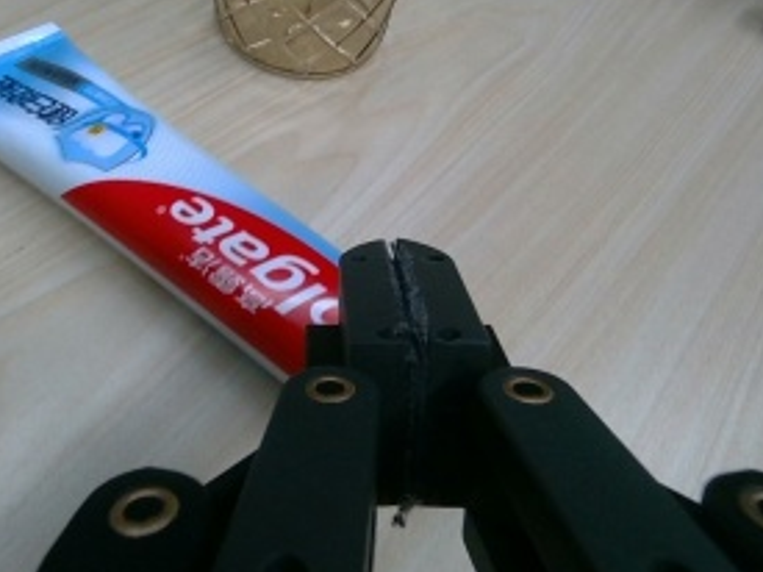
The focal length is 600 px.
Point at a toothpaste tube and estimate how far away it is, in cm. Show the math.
Location: (20, 95)
Edges: (96, 230), (170, 129)
Span in the image = sqrt((170 - 96)^2 + (230 - 129)^2) = 125 px
Real span ≈ 3.9 cm
Depth = focal length * real span / span in the image = 600 * 3.9 / 125 = 18.7 cm
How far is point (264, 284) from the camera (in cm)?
15.6
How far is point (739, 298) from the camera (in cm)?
22.0
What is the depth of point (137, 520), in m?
0.056
